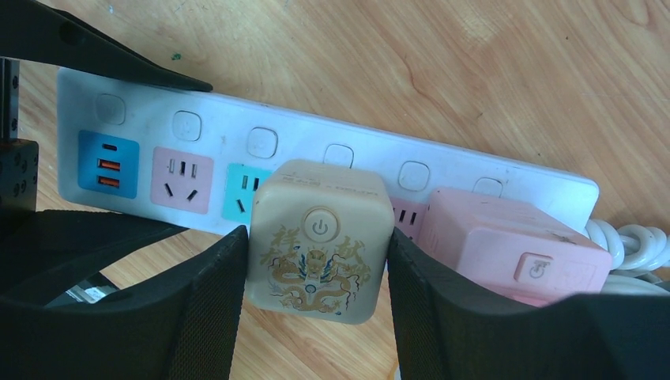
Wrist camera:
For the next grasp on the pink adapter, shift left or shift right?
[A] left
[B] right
B
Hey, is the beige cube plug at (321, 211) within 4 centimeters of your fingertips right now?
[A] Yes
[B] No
A
